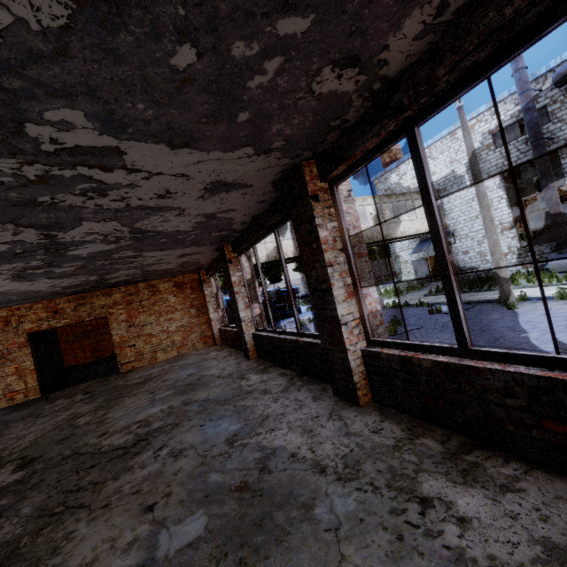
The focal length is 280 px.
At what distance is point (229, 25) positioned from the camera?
5.25ft

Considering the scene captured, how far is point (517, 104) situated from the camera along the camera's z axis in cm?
1695

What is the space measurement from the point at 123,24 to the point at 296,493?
3.35m

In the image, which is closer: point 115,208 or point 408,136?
point 408,136

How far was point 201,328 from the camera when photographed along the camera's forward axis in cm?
1209

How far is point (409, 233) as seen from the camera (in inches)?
802

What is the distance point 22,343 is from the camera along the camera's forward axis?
9.63 m

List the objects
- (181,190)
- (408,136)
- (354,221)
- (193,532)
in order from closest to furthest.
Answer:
(193,532)
(408,136)
(181,190)
(354,221)

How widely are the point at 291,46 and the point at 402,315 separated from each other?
584 inches

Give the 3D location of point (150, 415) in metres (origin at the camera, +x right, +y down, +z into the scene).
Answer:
(-2.40, 2.39, 5.11)

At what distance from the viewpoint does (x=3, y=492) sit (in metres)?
3.58

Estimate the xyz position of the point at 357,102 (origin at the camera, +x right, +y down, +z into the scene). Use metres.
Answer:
(0.69, -1.68, 2.63)

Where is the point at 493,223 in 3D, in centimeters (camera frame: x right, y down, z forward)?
(866, -247, 1171)

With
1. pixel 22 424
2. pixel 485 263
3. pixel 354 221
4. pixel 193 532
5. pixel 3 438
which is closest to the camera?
pixel 193 532

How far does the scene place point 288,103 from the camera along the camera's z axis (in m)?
2.40

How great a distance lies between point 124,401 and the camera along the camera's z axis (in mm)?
6469

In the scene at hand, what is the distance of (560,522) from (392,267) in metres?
52.6

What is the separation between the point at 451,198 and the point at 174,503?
81.8ft

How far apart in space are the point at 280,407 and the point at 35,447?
440 cm

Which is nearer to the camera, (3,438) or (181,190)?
(181,190)

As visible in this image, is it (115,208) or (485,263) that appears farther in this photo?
(485,263)

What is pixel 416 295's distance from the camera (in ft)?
69.9

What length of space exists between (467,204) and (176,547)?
80.7 feet
